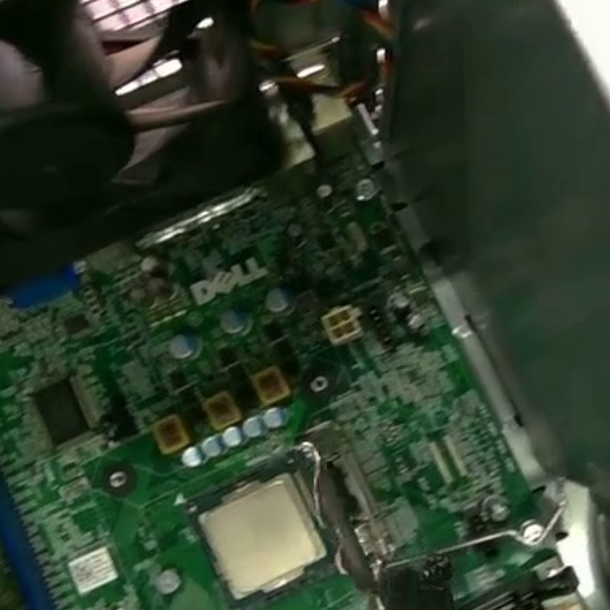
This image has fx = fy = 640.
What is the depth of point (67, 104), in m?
0.12
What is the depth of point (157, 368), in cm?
22.0
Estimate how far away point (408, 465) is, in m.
0.22
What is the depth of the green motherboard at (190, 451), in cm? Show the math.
Actual size: about 15.9 cm
Opposite edges: (25, 532), (449, 327)
Size in the image = sqrt((449 - 25)^2 + (532 - 327)^2) = 471 px
Depth = focal length * actual size / size in the image = 640 * 15.9 / 471 = 21.6 cm
